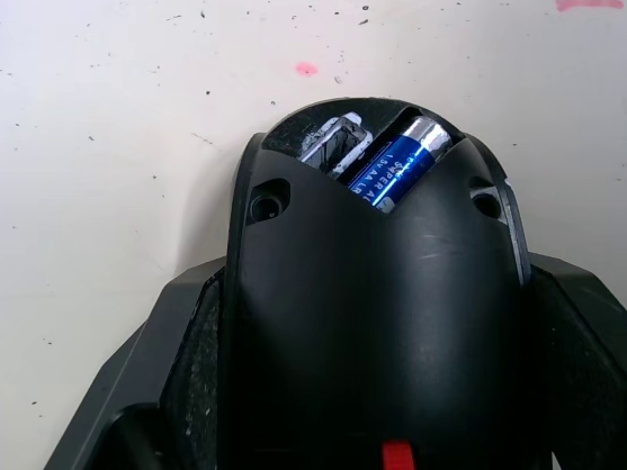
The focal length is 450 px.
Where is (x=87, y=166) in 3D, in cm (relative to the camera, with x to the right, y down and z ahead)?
(-6.0, -1.8, 11.7)

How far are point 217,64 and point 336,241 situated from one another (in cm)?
7.7

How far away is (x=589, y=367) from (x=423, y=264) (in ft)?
0.097

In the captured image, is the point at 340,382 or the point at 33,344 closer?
the point at 340,382

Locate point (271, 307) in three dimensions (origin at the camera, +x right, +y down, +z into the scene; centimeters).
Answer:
(-0.7, 1.2, 7.7)

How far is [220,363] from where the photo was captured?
2.97 inches

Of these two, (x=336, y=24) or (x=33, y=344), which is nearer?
(x=33, y=344)

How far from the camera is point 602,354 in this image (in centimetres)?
5.9

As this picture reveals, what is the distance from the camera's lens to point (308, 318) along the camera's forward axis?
0.076 metres

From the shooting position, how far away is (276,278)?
79 millimetres

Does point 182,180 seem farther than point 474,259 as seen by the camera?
Yes

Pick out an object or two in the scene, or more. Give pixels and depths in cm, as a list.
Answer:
- blue battery [399,164]: 8.8 cm
- receiver [333,144]: 9.3 cm

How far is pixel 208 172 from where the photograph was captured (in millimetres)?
115

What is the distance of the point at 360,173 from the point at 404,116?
22mm

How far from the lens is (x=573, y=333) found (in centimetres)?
6.7

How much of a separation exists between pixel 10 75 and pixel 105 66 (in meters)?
0.028

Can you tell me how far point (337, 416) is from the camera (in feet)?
0.234

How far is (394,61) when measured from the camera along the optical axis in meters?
0.127
